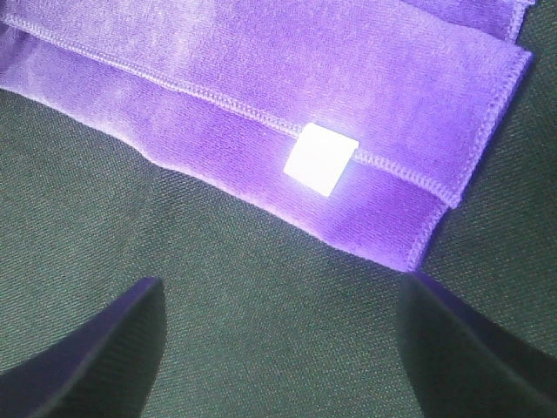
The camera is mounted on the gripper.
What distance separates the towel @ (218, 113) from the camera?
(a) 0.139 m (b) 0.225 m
b

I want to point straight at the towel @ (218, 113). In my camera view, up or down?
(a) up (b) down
a

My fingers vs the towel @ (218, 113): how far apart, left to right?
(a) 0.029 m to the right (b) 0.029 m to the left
b

